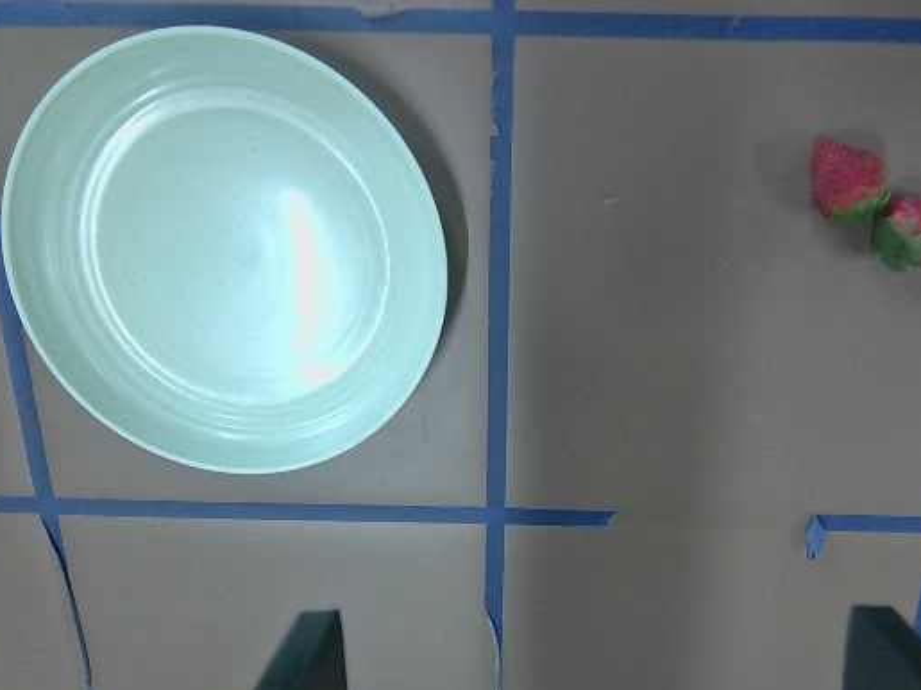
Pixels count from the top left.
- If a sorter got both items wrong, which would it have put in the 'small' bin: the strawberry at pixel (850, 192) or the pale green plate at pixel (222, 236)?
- The pale green plate
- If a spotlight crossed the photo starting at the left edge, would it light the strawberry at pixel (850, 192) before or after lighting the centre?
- After
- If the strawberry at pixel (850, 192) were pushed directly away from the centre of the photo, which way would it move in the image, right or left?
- Right
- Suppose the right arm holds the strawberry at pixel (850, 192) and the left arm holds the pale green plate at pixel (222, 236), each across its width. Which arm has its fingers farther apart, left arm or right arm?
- Left arm
